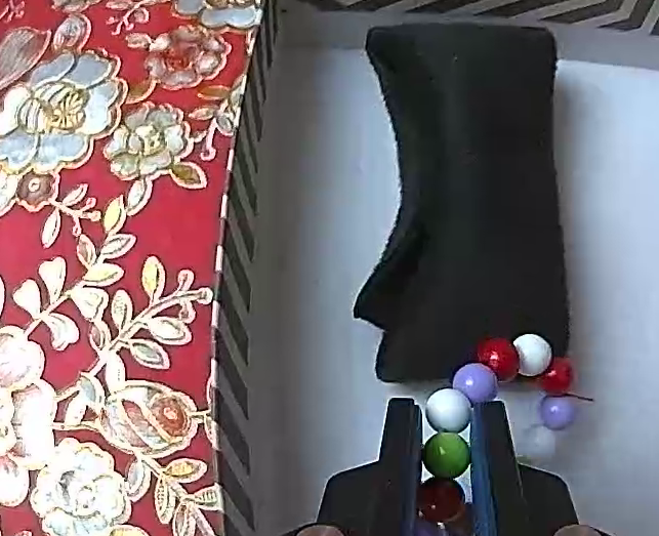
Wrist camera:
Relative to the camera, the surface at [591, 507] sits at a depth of 14.7 cm.
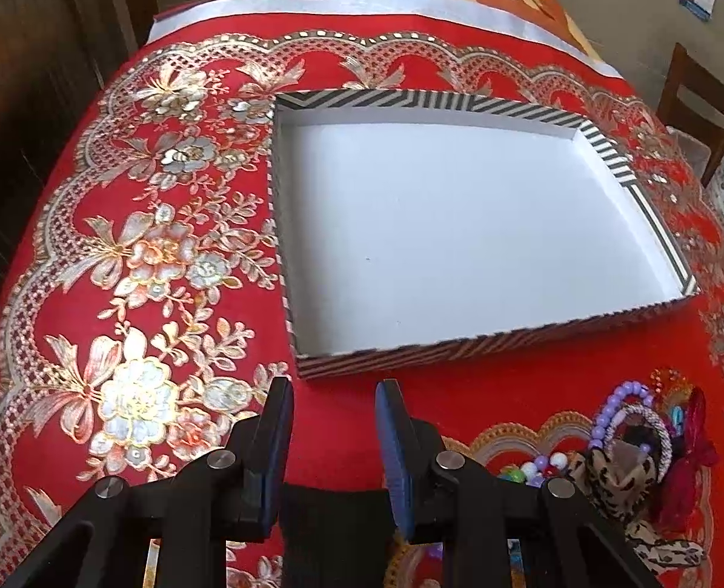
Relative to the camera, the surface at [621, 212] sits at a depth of 30.0 cm.
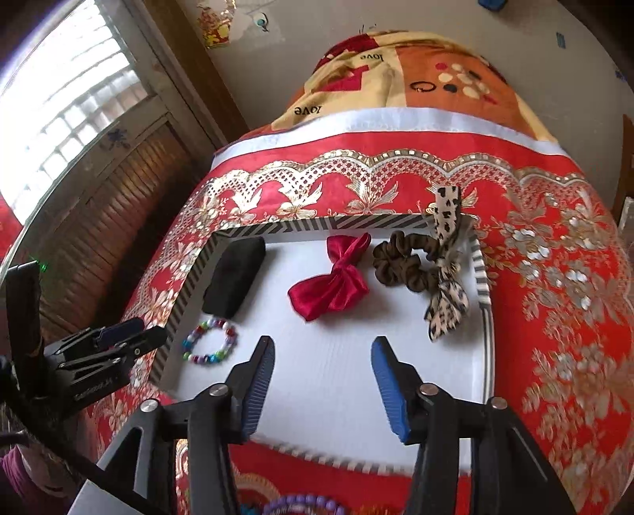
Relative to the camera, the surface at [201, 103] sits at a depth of 53.9 cm.
